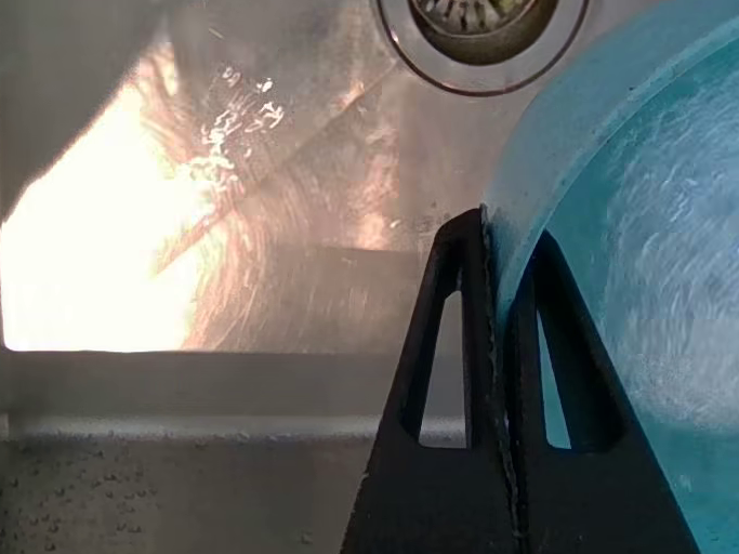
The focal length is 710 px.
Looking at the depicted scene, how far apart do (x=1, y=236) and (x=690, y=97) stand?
1.036ft

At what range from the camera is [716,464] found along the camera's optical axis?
0.498ft

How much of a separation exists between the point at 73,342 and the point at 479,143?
23.3cm

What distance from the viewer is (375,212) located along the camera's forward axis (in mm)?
376

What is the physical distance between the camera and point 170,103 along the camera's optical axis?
33.5cm

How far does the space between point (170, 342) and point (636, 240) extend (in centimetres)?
28.1

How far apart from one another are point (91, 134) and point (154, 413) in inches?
5.91

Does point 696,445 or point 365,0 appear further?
point 365,0

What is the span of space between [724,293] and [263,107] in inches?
9.72

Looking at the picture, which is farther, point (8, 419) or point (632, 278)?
point (8, 419)

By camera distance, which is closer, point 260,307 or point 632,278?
point 632,278

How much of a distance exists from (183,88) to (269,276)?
0.102 meters

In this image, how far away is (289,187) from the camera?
1.184 feet

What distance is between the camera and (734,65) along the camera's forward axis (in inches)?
5.00

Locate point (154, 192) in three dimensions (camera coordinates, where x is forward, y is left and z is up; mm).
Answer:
(348, 102, 41)

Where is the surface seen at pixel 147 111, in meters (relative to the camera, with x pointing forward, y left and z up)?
(0.335, 0.101, 0.076)

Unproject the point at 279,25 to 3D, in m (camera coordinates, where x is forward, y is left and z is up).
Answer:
(0.333, 0.041, 0.117)

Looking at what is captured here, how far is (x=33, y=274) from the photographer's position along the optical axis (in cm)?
35.3

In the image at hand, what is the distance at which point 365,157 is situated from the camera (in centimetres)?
36.5

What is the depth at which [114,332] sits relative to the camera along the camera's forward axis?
37.0cm

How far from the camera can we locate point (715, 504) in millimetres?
147
